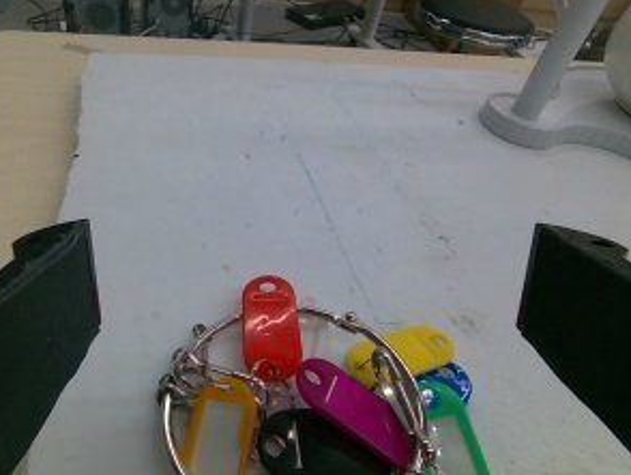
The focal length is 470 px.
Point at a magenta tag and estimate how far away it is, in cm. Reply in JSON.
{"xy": [335, 394], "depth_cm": 15.6}
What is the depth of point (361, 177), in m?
0.286
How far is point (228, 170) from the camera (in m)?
0.273
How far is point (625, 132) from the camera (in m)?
0.354
